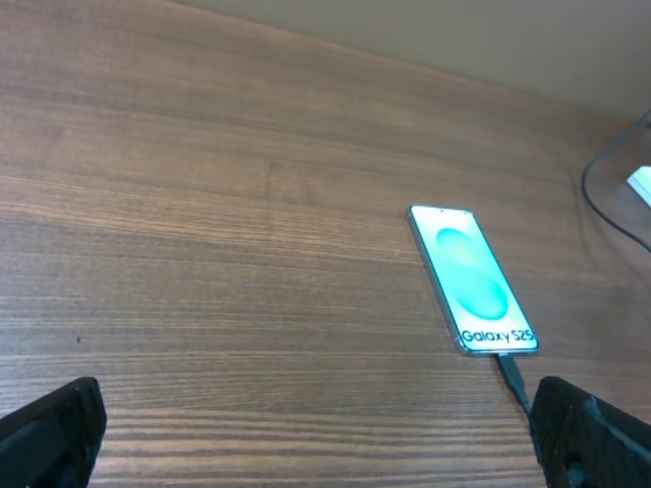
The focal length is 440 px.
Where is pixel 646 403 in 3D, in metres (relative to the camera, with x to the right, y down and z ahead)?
(0.249, 0.124, 0.339)

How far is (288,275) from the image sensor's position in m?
0.311

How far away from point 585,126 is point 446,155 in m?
0.342

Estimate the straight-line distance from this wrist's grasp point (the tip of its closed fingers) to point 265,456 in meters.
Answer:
0.157

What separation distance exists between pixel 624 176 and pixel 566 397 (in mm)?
651

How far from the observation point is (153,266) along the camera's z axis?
282 mm

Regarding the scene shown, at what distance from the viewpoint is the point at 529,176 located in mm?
520

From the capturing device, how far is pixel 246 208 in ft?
1.121

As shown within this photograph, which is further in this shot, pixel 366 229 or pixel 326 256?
pixel 366 229

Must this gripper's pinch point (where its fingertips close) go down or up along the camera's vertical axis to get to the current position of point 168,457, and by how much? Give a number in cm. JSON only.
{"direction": "down", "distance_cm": 7.2}

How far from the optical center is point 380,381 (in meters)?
0.279

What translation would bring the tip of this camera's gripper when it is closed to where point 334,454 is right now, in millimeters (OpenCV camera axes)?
(7, 82, 145)

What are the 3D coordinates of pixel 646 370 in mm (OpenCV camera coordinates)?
(266, 105, 364)

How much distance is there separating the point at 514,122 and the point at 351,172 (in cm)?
32.3

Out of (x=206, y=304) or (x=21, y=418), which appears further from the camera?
(x=206, y=304)

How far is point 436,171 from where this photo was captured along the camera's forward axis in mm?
462

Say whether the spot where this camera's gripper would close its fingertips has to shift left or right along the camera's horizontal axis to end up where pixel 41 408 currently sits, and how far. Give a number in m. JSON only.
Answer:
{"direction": "left", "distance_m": 0.048}

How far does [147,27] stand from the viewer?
471 mm

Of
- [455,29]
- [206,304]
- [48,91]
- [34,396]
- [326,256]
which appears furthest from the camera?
[455,29]

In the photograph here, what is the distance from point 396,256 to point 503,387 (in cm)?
12.3

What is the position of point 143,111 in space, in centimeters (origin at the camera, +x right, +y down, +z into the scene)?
(-15.8, -11.5, 37.8)

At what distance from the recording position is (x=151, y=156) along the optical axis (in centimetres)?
34.6

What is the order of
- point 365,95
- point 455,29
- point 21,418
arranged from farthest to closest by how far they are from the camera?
1. point 455,29
2. point 365,95
3. point 21,418

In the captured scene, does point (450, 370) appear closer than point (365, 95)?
Yes

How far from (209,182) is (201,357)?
0.150m

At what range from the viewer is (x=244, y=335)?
10.66 inches

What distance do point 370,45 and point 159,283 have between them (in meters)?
0.484
